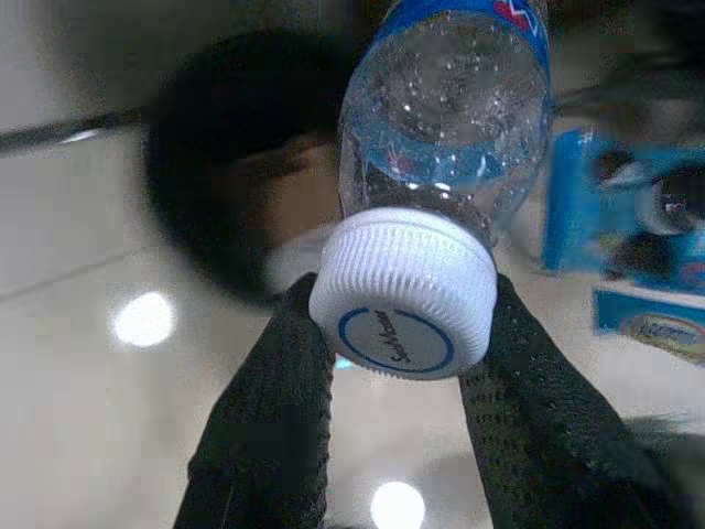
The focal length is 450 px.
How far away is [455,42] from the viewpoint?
0.098m

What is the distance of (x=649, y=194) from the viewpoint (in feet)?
0.766

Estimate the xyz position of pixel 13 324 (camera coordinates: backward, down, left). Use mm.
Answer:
(-588, 78, 464)

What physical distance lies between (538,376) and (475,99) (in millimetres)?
60

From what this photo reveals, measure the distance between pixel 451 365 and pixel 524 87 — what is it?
6.5 cm

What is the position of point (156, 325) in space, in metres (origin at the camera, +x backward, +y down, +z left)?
(-0.608, 0.082, 0.279)

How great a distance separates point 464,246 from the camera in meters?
0.068

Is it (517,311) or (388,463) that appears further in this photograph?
(388,463)

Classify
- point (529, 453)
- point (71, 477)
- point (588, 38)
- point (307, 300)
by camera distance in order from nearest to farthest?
point (529, 453) → point (307, 300) → point (71, 477) → point (588, 38)

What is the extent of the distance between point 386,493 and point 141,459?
333 mm

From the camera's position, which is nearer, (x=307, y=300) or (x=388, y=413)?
(x=307, y=300)

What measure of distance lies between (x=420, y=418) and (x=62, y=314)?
514 mm

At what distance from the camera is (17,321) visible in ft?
1.930

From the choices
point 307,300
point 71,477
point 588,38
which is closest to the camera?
point 307,300

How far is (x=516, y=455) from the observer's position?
0.063 metres

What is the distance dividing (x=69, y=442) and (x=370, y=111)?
2.199 feet

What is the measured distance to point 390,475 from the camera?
615 millimetres

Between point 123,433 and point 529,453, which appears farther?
point 123,433

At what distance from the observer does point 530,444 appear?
0.198 feet

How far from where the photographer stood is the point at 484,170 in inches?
3.43

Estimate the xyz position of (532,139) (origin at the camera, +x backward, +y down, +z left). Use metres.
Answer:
(-0.098, -0.028, -0.038)

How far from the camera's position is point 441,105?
9.3cm

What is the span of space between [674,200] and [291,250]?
41.9cm
